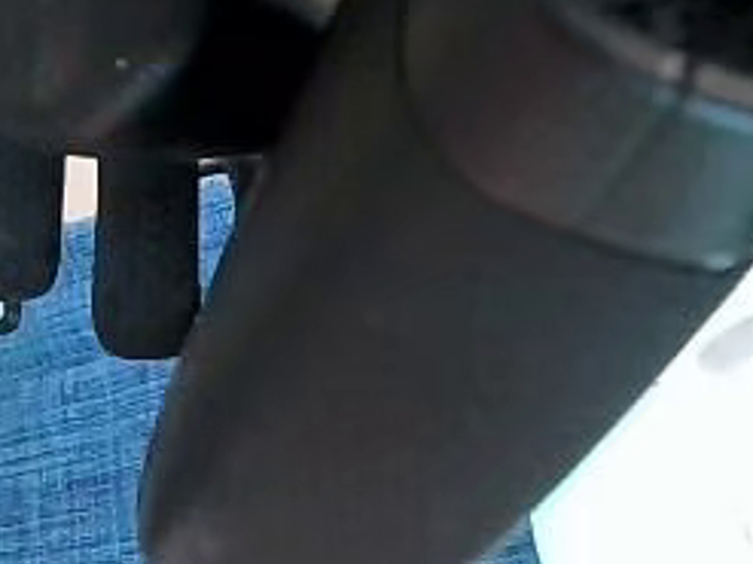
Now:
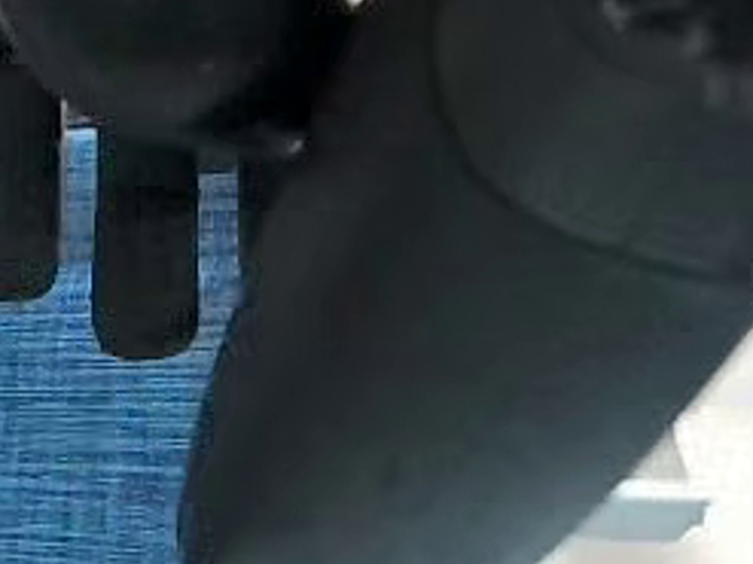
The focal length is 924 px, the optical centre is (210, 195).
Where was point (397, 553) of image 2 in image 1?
on the gripper
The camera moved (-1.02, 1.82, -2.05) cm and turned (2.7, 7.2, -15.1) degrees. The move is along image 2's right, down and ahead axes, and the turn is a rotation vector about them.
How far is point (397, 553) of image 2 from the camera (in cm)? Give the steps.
In image 1: it moves with the camera, so can't triangulate
Depth by eye ≈ 7.4 cm
